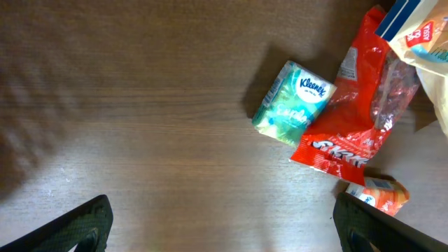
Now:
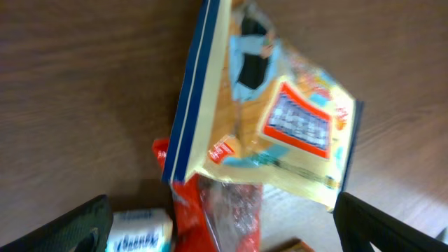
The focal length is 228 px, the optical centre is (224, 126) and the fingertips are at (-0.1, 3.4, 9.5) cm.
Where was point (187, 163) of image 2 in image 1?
[399, 29]
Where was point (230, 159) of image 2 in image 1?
[418, 48]
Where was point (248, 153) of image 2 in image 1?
[439, 48]
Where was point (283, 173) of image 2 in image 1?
out of view
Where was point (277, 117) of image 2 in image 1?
out of view
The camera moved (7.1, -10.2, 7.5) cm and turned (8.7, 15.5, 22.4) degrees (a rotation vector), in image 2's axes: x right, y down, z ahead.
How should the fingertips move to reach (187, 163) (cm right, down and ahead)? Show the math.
Match in image 1: (399, 29)
Lens distortion: small
With the camera's turn undone = (399, 29) rotated by (-8.7, -15.5, -22.4) degrees = (277, 39)
Parallax in y = 39 − 163 = -124 px
Pixels from centre = 39 − 126 = -87 px
Depth = (focal length × move down − pixels from centre × move ahead) / parallax = (228 × (-10.2) − (-87) × 7.5) / (-124) = (-2325.6 − (-652.5)) / (-124) = -1673.1 / (-124) = 13.5 cm
Right of the camera = (x − centre x) × depth / focal length = (187 − 224) × 13.5 / 228 = -2.2 cm
Down from the camera = (y − centre y) × depth / focal length = (163 − 126) × 13.5 / 228 = 2.2 cm
From the fingertips = (right, down, depth) − fingertips = (-2.2, 2.2, 13.5) − (-0.1, 3.4, 9.5) = (-2.1, -1.2, 4.0) cm
Would the fingertips close on that exact spot? no
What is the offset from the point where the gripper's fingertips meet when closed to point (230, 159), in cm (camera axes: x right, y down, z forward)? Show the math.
Match in image 1: (418, 48)
Lens distortion: small
With the camera's turn undone = (418, 48) rotated by (-8.7, -15.5, -22.4) degrees = (296, 49)
Parallax in y = 49 − 159 = -110 px
Pixels from centre = 49 − 126 = -77 px
Depth = (focal length × move down − pixels from centre × move ahead) / parallax = (228 × (-10.2) − (-77) × 7.5) / (-110) = (-2325.6 − (-577.5)) / (-110) = -1748.1 / (-110) = 15.9 cm
Right of the camera = (x − centre x) × depth / focal length = (230 − 224) × 15.9 / 228 = 0.4 cm
Down from the camera = (y − centre y) × depth / focal length = (159 − 126) × 15.9 / 228 = 2.3 cm
From the fingertips = (right, down, depth) − fingertips = (0.4, 2.3, 15.9) − (-0.1, 3.4, 9.5) = (0.5, -1.1, 6.4) cm
Would the fingertips close on that exact spot? no
